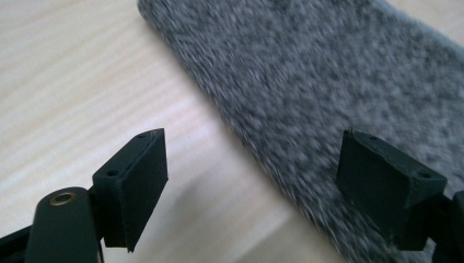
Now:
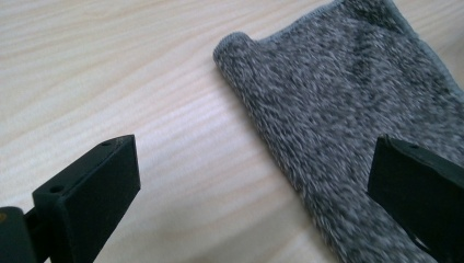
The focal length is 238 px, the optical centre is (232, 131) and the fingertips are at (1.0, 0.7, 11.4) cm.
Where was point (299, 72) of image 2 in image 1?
[217, 7]
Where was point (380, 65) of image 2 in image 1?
out of view
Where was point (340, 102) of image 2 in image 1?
[260, 28]
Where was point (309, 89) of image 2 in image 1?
[226, 19]
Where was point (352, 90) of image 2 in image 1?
[273, 16]
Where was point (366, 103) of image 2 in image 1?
[285, 25]
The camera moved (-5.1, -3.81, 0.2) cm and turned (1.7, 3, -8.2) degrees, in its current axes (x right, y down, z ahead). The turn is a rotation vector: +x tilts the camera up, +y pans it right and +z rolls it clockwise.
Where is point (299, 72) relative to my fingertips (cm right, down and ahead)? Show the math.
Match in image 1: (217, 7)
Lens distortion: small
Corrected for the turn = (217, 7) rotated by (-1.7, -3, 8.2) degrees = (222, 14)
Disparity in x = 222 − 299 = -77 px
Pixels from centre = 222 − 232 = -10 px
Depth = (focal length × move right − pixels from centre × move ahead) ÷ disparity = (238 × (-5.1) − (-10) × 0.2) ÷ (-77) = (-1213.8 − (-2)) ÷ (-77) = -1211.8 ÷ (-77) = 15.7 cm
Right of the camera = (x − centre x) × depth ÷ focal length = (299 − 232) × 15.7 ÷ 238 = 4.4 cm
Down from the camera = (y − centre y) × depth ÷ focal length = (72 − 131) × 15.7 ÷ 238 = -3.9 cm
Offset = (right, down, depth) − fingertips = (4.4, -3.9, 15.7) − (1.0, 0.7, 11.4) = (3.4, -4.6, 4.3) cm
Between the fingers? no
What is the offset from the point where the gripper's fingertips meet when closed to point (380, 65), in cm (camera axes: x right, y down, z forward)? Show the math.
Match in image 1: out of view, so can't triangulate
Depth by eye ≈ 15.6 cm
Right of the camera = (x − centre x) × depth ÷ focal length = (380 − 232) × 15.6 ÷ 238 = 9.7 cm
Down from the camera = (y − centre y) × depth ÷ focal length = (65 − 131) × 15.6 ÷ 238 = -4.3 cm
Offset = (right, down, depth) − fingertips = (9.7, -4.3, 15.6) − (1.0, 0.7, 11.4) = (8.7, -5.0, 4.2) cm
Between the fingers? no
